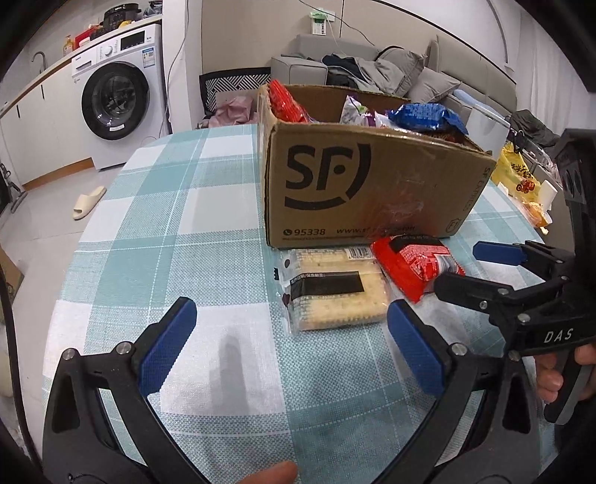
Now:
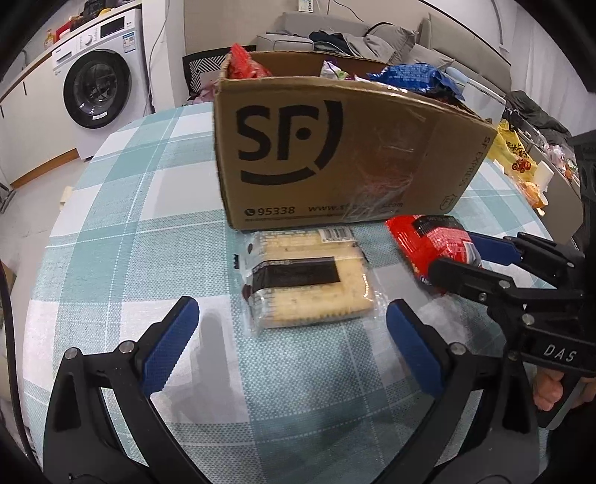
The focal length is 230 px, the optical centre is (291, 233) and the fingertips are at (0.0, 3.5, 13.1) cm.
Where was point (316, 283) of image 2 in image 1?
[344, 292]
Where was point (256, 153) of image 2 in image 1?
[300, 183]
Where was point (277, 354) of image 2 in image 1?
[311, 352]
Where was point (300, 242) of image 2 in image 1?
[329, 258]
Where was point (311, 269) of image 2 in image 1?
[340, 281]
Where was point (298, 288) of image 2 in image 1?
[330, 296]
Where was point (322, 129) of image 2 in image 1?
[354, 166]
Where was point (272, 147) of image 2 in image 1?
[313, 179]
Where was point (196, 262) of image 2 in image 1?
[237, 274]
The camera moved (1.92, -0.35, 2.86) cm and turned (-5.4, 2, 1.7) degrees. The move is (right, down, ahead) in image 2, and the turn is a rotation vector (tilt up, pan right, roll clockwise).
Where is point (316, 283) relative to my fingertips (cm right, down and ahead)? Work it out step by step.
In image 1: (344, 292)
Lens distortion: too large to triangulate
Depth ≈ 13.7 cm
Right of the camera = (x - centre x) * depth / focal length = (316 - 291) * 13.7 / 230 = 1.5 cm
Down from the camera = (y - centre y) * depth / focal length = (283 - 233) * 13.7 / 230 = 3.0 cm
Offset = (right, down, depth) - fingertips = (1.5, 3.0, 13.7) - (0.0, 3.5, 13.1) = (1.5, -0.5, 0.6) cm
Between the fingers? maybe
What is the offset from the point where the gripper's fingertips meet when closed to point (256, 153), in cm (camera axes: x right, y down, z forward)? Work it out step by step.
In image 1: (300, 183)
Lens distortion: small
With the camera's turn undone = (300, 183) rotated by (5.4, -2, -1.7) degrees = (290, 160)
Shift in x = 290 - 256 = 34 px
Pixels from centre = 290 - 291 = -1 px
Depth = (focal length * move right - pixels from centre * move ahead) / shift = (230 * 1.92 - (-1) * 2.86) / 34 = (441.6 - (-2.86)) / 34 = 444.46 / 34 = 13.1 cm
Right of the camera ≈ -2.1 cm
Down from the camera ≈ -4.8 cm
Offset = (right, down, depth) - fingertips = (-2.1, -4.8, 13.1) - (0.0, 3.5, 13.1) = (-2.1, -8.3, 0.0) cm
Between the fingers? no
